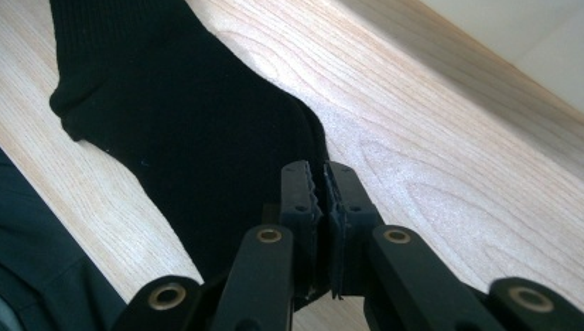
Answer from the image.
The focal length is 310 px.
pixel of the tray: Not in this picture
pixel <64, 309> z distance from camera (m): 0.216
pixel <211, 143> to pixel <498, 187> dist (m): 0.129
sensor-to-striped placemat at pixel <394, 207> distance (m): Not in this picture
